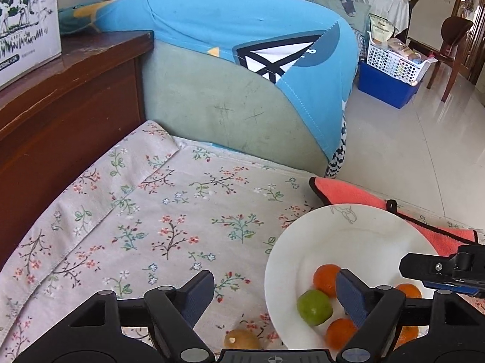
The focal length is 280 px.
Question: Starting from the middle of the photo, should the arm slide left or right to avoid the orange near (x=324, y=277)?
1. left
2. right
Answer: 1. left

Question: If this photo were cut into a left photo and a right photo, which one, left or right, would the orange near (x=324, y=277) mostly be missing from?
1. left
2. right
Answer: 1. left

